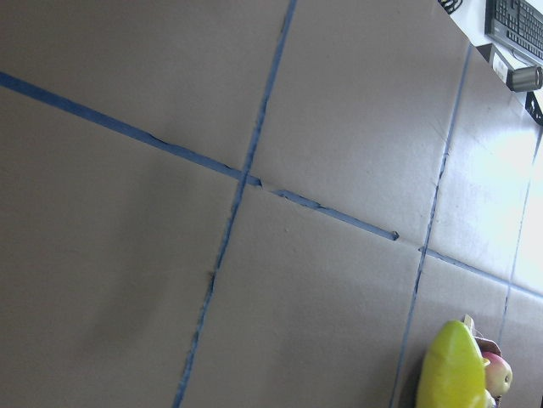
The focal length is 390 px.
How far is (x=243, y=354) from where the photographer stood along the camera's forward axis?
0.444 meters

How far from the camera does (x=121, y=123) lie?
0.346 m

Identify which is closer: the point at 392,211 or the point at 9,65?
the point at 9,65

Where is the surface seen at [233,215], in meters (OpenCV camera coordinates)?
(-0.041, 0.010, 0.425)

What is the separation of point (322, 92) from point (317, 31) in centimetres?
7.2

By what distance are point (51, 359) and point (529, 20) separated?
4.488ft

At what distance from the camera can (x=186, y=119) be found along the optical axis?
0.384 m

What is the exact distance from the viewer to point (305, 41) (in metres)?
0.474

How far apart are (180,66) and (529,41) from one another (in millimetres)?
1151

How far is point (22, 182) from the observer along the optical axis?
0.303 meters

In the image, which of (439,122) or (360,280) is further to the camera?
(439,122)

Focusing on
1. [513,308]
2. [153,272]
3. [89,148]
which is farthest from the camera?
[513,308]

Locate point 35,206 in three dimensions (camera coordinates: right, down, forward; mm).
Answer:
(-186, 0, 309)

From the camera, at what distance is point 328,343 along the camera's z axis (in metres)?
0.534

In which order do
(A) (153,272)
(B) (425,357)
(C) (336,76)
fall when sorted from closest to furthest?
(A) (153,272) → (C) (336,76) → (B) (425,357)

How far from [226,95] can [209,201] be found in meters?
0.111

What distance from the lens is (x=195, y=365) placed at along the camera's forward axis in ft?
1.335

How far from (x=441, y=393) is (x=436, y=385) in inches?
0.54

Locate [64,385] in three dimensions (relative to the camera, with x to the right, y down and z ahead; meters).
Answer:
(-0.174, 0.150, 0.330)

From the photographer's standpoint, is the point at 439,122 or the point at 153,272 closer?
the point at 153,272

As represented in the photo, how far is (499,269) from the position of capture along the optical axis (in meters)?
0.877

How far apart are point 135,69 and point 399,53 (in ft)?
1.343

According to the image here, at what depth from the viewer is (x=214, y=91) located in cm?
40.1
